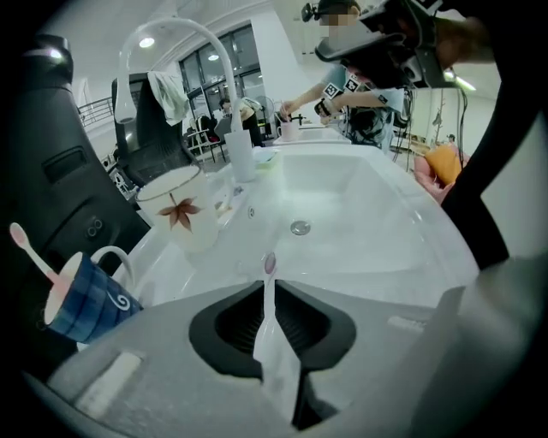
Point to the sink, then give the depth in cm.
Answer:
[367,204], 31.9 cm

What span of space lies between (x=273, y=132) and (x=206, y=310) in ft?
16.103

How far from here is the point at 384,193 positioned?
0.807 ft

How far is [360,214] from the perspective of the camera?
348 millimetres

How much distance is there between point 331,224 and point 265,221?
0.203 m

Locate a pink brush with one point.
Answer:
(19, 234)

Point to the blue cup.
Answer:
[86,295]

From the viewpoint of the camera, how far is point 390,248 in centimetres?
24.3

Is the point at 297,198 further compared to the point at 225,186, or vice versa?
the point at 297,198

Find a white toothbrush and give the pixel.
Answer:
(268,322)

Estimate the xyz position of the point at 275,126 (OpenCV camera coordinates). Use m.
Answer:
(0.152, -3.110, 3.852)

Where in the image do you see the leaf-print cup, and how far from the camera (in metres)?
(185, 214), 0.111 metres

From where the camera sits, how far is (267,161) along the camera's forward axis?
35.5 cm

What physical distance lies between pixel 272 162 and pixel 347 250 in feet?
1.054

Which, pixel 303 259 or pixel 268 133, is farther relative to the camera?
pixel 268 133

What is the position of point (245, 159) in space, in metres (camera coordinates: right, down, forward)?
(-0.058, -0.132, 0.276)

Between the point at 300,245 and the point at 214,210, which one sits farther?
the point at 300,245

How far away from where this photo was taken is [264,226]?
0.317 metres

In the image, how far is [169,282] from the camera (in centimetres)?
12.5

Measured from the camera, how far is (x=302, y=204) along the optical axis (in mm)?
449

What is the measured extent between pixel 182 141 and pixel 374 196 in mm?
1076

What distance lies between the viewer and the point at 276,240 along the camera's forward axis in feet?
1.162
